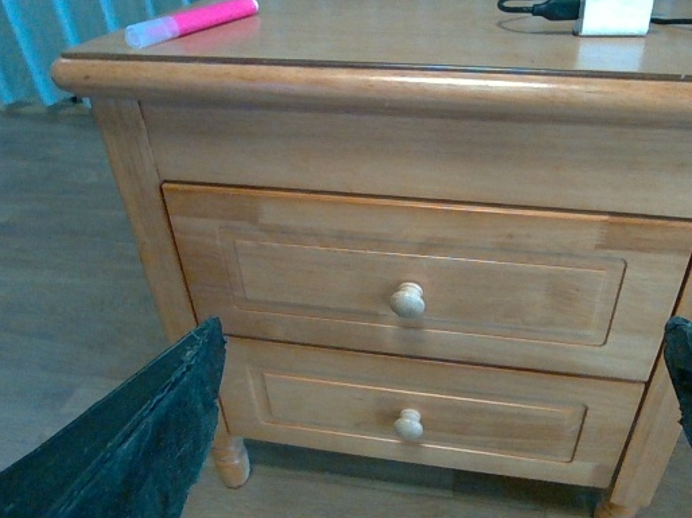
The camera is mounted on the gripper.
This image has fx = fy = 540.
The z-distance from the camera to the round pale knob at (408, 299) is 0.390 m.
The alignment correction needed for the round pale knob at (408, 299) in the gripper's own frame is 0.004 m to the right and 0.181 m down.
